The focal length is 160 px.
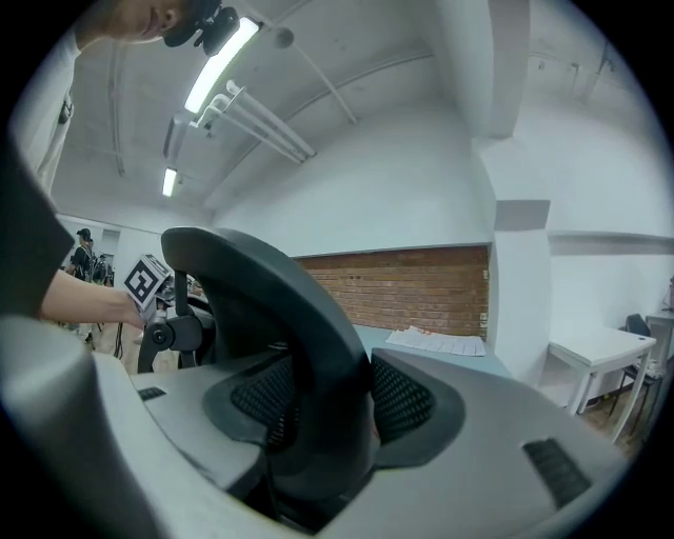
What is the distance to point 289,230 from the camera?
186.3cm

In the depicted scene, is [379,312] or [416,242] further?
[379,312]

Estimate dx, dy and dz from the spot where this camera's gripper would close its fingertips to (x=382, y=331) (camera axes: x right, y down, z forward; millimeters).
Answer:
(357, 436, 1066)

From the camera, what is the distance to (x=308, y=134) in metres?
1.73

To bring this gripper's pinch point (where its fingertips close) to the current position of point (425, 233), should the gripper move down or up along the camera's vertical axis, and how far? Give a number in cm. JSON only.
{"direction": "up", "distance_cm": 31.4}

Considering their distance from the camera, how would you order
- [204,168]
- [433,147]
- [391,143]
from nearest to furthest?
[433,147], [391,143], [204,168]

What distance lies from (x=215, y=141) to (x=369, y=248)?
277.8 cm

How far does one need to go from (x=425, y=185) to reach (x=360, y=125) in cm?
111.4

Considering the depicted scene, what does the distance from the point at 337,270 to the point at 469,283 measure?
1.11 m

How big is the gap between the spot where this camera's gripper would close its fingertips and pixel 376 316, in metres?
1.28

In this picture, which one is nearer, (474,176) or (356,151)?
(474,176)

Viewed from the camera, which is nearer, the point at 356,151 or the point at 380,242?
the point at 380,242

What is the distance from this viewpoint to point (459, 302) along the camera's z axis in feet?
3.18

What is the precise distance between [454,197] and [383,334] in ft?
3.75

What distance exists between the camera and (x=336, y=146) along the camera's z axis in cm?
157.7

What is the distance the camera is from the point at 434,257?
1084mm

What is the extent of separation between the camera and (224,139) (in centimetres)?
168.2

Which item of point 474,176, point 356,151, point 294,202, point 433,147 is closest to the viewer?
point 474,176

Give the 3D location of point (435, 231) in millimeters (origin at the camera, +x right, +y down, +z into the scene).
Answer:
(703, -273, 1028)

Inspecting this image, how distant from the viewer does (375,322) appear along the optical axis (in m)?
1.29

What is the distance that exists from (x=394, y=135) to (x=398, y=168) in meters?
0.43

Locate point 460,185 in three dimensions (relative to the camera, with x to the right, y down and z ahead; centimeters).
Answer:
(90.5, -61.3, 92.2)

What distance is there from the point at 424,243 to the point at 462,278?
0.38m

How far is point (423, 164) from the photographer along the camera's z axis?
107.3cm

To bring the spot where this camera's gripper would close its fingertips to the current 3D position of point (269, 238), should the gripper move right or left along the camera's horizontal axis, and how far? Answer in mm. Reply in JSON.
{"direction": "left", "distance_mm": 945}

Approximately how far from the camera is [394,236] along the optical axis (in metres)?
1.19

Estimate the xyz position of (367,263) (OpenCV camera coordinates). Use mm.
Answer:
(253, -44, 1369)
